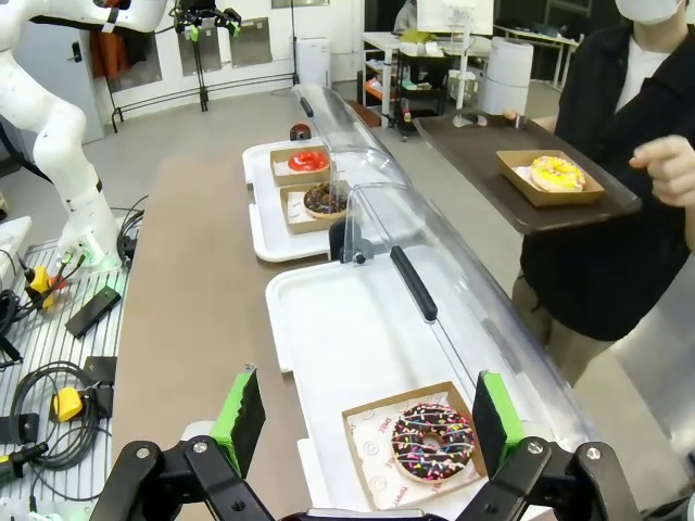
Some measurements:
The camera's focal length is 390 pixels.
How far off is pixel (249, 39) from whoever took this picture? Give it in mm.
=> Approximately 3511 millimetres.
Looking at this photo, what's the depth of pixel (138, 401)? Give it in mm.
=> I'd estimate 475 millimetres.
So which is further, pixel (615, 76) or pixel (628, 430)?
=> Pixel (628, 430), I'd say.
Which object lies further away from the lens, pixel (97, 478) or pixel (446, 317)?
=> It's pixel (97, 478).
